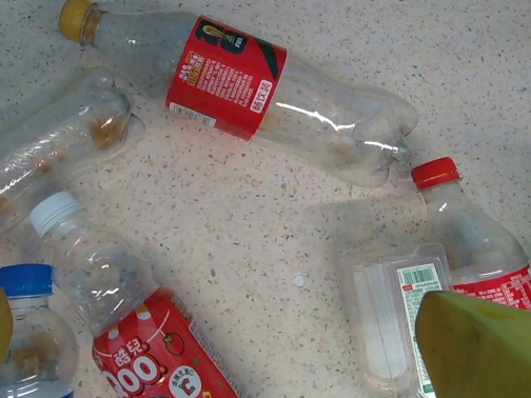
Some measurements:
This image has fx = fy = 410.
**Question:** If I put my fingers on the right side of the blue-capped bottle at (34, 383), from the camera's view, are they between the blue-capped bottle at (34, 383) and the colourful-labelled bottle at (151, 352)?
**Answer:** yes

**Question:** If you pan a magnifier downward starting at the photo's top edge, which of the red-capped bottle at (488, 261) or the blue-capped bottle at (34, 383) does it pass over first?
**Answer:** the red-capped bottle

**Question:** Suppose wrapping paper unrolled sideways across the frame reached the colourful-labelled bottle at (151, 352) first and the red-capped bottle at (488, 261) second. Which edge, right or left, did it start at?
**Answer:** left

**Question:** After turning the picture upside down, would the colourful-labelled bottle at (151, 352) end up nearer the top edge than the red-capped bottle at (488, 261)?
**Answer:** yes

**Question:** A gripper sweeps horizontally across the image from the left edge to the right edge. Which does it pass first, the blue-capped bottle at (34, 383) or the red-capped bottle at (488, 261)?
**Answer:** the blue-capped bottle

